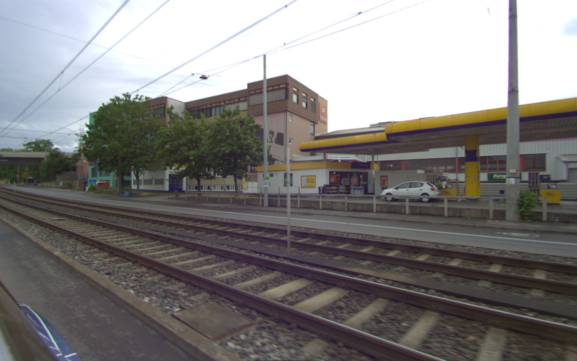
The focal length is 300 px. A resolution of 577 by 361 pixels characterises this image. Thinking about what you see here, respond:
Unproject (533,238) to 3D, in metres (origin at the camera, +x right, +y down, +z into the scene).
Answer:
(8.69, 1.99, 10.43)

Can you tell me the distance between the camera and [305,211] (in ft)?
71.7

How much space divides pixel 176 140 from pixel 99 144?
18.8 meters

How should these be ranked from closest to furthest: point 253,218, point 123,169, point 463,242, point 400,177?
1. point 463,242
2. point 253,218
3. point 400,177
4. point 123,169

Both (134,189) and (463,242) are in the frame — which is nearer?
(463,242)

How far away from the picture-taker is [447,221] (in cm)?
1507

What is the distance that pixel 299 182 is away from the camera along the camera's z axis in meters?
30.6

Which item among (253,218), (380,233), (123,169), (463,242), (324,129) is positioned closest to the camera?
(463,242)

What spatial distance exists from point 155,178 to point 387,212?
148ft

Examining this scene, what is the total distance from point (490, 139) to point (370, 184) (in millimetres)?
10839

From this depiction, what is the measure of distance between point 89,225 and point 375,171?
82.3 ft

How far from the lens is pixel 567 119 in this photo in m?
15.9

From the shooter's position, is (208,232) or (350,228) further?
(350,228)

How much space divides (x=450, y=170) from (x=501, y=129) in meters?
22.9

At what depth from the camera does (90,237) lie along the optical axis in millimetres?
10309

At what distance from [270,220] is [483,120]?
13.1m

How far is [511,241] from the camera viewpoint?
9.62 m

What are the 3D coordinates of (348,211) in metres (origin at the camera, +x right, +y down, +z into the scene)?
(4.23, 2.06, 19.78)

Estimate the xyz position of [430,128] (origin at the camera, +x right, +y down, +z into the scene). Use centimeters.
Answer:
(909, -306, 1864)

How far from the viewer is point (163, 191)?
167 feet

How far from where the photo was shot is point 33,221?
15352 mm

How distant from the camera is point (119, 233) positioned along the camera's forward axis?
34.3 feet

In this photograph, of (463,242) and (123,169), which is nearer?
(463,242)
